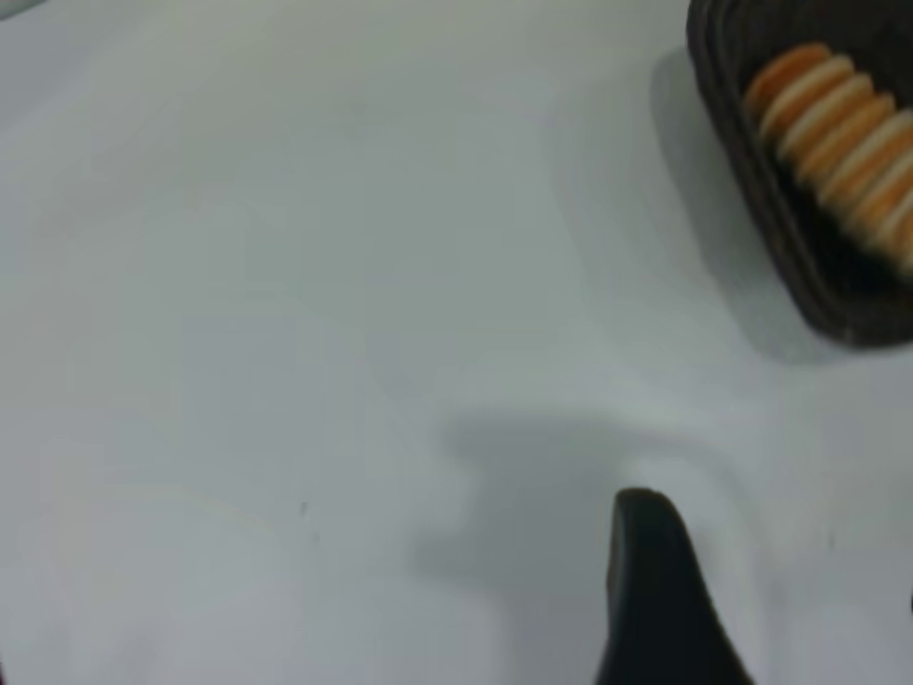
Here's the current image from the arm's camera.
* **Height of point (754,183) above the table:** 0.079 m
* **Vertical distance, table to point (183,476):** 0.000 m
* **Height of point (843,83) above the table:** 0.052 m
